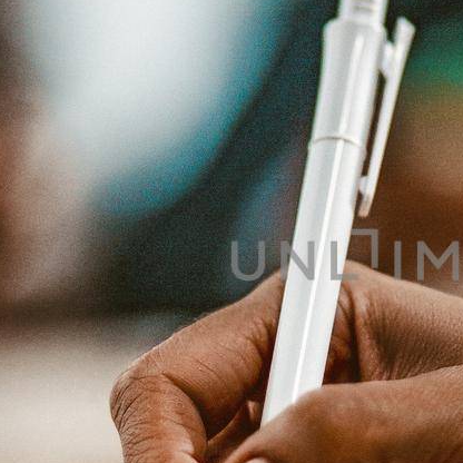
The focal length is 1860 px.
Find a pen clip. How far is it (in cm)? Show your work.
Location: (386, 109)
Endpoints: (363, 216), (405, 20)
Size in pixels = √((405 - 363)² + (216 - 20)²) = 200 px
True size ≈ 4.0 cm
Distance = focal length × true size / size in pixels = 1860 × 4.0 / 200 = 37.2 cm
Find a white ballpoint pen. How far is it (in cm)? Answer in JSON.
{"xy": [331, 218], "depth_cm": 35.1}
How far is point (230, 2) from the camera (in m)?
0.701
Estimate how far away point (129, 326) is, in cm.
66.8
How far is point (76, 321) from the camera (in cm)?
68.8
